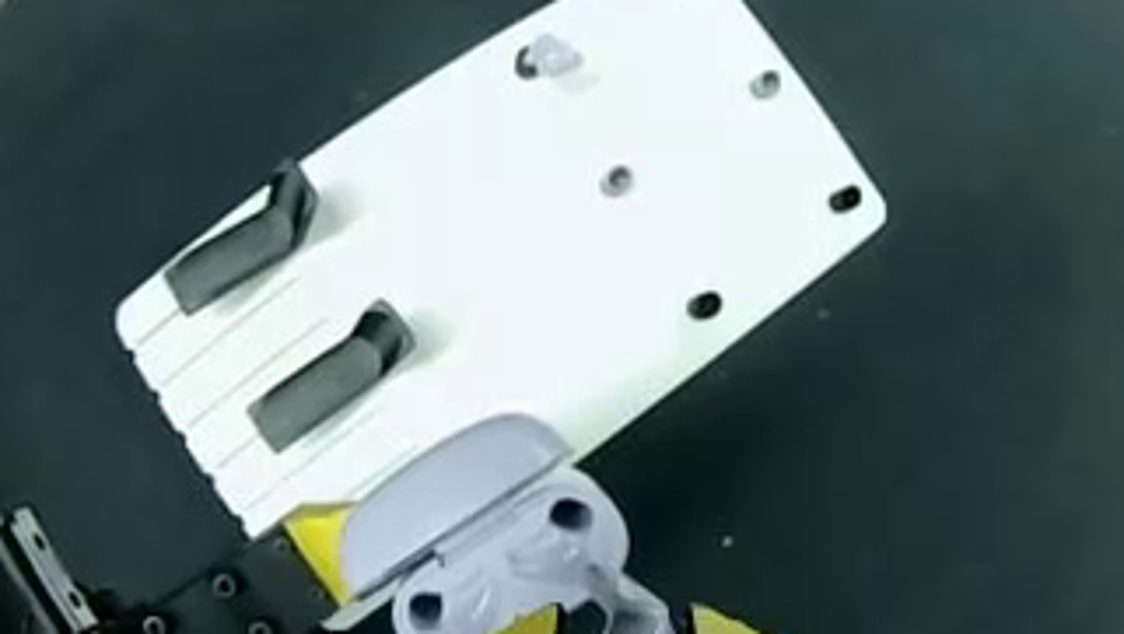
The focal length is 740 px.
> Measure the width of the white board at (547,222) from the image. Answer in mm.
Probably around 158 millimeters.
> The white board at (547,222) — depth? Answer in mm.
I'd estimate 285 millimeters.
